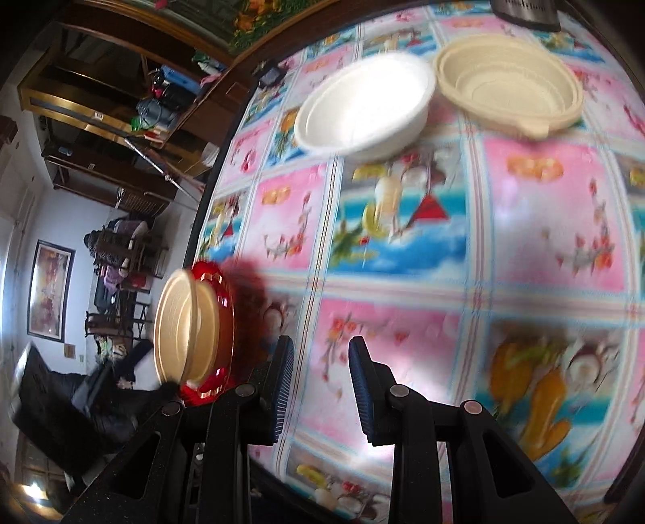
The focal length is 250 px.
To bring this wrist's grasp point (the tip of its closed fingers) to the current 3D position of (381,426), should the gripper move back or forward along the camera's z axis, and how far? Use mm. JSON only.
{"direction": "back", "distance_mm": 63}

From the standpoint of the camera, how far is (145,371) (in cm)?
265.4

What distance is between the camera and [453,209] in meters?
0.166

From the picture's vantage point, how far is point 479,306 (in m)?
0.144

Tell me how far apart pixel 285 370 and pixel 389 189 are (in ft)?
0.581

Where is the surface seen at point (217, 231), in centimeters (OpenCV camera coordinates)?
(-16.7, -7.6, 38.1)

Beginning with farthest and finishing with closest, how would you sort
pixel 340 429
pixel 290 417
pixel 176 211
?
pixel 176 211
pixel 290 417
pixel 340 429

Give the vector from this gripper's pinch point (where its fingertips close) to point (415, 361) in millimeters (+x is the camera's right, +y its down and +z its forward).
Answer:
(69, 24, 34)

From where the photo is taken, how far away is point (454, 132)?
0.171 m

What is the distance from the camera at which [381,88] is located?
0.201 metres

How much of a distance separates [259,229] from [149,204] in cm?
407.9

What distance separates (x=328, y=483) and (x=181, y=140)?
89.86 inches

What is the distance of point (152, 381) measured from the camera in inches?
94.80

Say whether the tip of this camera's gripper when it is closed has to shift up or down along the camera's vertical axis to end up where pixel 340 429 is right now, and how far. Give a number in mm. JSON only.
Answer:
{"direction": "down", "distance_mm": 94}

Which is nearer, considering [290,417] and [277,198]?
[290,417]

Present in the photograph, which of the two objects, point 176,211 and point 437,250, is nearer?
point 437,250

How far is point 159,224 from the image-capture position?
3355 mm

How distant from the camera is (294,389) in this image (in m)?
0.222

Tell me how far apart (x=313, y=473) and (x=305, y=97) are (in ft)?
1.642

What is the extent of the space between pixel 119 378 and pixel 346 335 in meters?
0.224

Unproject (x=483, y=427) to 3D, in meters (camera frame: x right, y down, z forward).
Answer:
(0.050, 0.046, 0.053)

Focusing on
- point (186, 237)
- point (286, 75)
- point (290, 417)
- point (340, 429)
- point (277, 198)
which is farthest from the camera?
point (186, 237)

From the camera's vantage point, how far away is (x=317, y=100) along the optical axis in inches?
8.83

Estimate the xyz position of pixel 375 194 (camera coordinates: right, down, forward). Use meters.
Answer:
(0.052, -0.076, 0.213)

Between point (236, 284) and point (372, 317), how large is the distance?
0.644 ft

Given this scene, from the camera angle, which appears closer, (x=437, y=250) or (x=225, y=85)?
(x=437, y=250)

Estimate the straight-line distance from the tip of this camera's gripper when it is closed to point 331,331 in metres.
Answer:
0.084
